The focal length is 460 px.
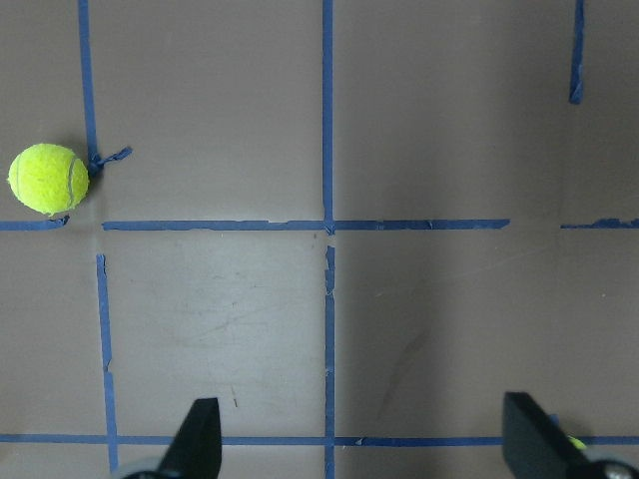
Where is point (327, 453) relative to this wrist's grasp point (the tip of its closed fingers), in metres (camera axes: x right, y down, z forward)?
(-0.007, 0.180, 0.351)

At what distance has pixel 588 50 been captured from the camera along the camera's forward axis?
450 mm

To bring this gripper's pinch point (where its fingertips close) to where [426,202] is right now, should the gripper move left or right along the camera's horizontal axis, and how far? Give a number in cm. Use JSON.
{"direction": "right", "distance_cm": 9.3}

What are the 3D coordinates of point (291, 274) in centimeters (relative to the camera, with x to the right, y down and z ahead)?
(-3.5, 3.8, 48.5)

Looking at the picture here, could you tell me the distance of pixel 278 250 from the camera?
0.48 m

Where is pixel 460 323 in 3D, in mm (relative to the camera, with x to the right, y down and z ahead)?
(145, 90, 490)

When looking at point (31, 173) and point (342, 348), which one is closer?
point (31, 173)

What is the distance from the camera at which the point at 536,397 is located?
1.639 feet

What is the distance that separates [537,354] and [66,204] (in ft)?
1.64

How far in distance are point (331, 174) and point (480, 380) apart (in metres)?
0.27

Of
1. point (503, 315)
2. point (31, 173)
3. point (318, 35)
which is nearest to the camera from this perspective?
point (31, 173)

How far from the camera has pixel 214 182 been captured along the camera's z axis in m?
0.47

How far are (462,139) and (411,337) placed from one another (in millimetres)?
213

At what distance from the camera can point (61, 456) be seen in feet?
1.70

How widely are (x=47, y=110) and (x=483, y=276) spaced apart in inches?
18.82

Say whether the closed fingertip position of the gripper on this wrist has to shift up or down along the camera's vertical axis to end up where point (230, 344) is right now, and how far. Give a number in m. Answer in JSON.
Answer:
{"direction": "down", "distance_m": 0.056}

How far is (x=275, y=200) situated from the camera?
475mm

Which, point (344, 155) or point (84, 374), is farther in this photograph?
point (84, 374)

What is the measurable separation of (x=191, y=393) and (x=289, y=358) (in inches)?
4.53

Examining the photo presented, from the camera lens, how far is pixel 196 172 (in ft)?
1.55

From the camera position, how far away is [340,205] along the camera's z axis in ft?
1.56

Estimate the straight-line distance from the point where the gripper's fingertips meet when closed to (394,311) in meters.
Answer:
0.34

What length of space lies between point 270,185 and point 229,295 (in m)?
0.12

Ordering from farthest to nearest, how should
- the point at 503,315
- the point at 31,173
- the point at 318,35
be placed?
1. the point at 503,315
2. the point at 318,35
3. the point at 31,173

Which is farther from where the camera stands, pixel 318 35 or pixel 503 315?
pixel 503 315

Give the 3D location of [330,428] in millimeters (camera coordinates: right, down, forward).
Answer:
(8, 209, 508)

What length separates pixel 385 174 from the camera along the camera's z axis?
1.541 feet
